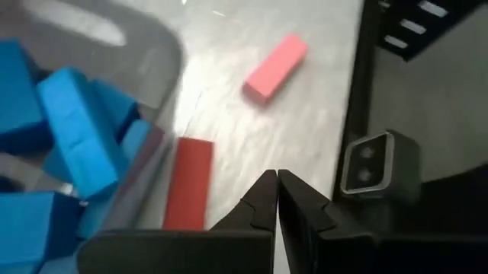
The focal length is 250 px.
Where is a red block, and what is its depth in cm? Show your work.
Position in the image: (187, 183)
Opposite edges: (170, 182), (208, 188)
Size in the image = sqrt((208 - 170)^2 + (188 - 182)^2) = 38 px
Actual size: about 2.5 cm
Distance from the camera = focal length * actual size / size in the image = 250 * 2.5 / 38 = 16.4 cm
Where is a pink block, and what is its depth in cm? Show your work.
Position in the image: (276, 68)
Opposite edges: (264, 60), (287, 78)
Size in the image = sqrt((287 - 264)^2 + (78 - 60)^2) = 29 px
Actual size: about 2.5 cm
Distance from the camera = focal length * actual size / size in the image = 250 * 2.5 / 29 = 21.6 cm
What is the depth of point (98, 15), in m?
0.202
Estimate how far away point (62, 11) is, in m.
0.195
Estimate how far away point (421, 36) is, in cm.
48.0
